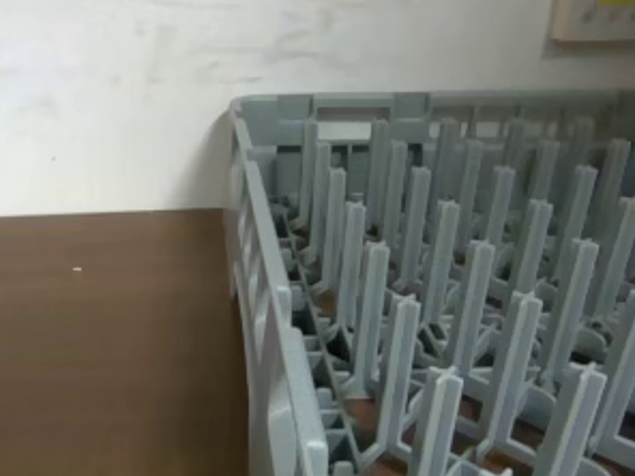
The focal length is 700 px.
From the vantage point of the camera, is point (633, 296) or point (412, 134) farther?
point (412, 134)

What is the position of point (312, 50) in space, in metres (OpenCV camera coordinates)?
(-0.007, -0.152, 0.582)

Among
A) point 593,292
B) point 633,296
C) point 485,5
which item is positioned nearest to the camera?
point 633,296

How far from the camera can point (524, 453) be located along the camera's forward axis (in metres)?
0.342

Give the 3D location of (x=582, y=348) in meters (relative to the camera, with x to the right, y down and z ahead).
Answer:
(0.155, 0.066, 0.436)

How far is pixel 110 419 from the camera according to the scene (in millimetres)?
360

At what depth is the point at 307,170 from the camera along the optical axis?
0.548 metres

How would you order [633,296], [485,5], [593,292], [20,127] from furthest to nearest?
[485,5]
[20,127]
[593,292]
[633,296]

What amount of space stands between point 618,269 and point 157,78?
1.195 ft

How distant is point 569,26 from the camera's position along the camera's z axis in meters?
0.621

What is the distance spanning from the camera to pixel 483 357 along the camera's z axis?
0.429 meters

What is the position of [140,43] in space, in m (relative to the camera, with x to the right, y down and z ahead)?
(-0.142, -0.155, 0.550)

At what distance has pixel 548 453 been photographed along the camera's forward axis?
291 mm

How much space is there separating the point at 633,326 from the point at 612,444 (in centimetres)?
6.2

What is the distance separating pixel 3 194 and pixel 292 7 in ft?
0.947

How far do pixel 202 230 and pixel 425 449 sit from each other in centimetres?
35.0

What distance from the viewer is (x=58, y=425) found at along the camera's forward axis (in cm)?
35.2

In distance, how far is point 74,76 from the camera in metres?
0.548

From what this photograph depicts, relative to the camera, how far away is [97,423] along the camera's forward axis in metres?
0.357

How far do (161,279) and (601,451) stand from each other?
29.9cm

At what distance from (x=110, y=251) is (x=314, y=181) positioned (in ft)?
0.555

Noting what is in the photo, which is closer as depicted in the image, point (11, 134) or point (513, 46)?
point (11, 134)

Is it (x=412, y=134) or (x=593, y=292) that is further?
(x=412, y=134)
